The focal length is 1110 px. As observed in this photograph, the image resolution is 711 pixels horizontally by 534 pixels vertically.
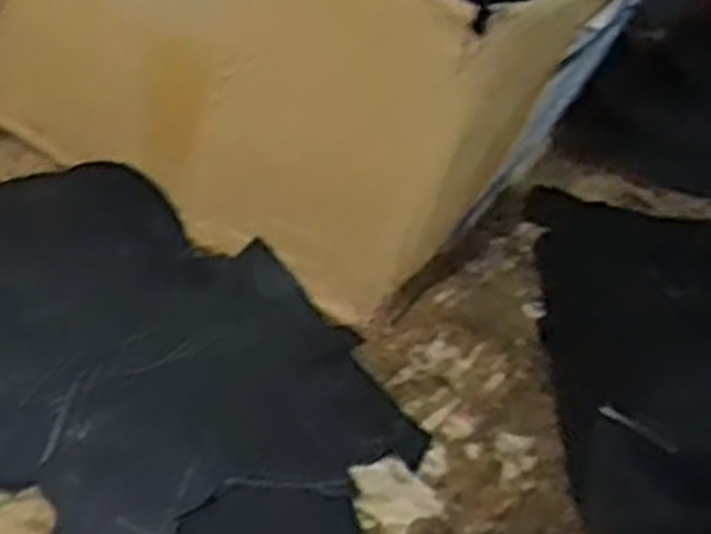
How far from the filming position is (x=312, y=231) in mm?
698

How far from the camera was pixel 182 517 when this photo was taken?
22.72 inches

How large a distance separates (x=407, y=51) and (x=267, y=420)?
21.8 centimetres

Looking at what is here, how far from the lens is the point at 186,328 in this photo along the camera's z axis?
664 mm

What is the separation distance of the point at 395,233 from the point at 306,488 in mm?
160

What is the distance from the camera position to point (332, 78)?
620 mm

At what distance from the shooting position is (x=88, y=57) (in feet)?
2.26

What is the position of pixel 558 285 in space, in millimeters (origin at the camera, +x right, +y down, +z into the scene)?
(128, 11, 773)

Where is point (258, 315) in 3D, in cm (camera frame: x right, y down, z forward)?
(-6.3, 3.0, 70.1)

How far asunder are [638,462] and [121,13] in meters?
0.39

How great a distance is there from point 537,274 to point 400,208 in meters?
0.17

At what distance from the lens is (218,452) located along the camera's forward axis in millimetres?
609

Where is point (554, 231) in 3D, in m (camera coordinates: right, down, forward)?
(0.132, -0.025, 0.812)

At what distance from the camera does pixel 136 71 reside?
26.81 inches

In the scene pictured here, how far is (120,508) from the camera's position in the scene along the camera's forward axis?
0.57m

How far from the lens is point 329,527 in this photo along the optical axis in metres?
0.60

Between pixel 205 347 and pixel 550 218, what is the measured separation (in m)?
0.29
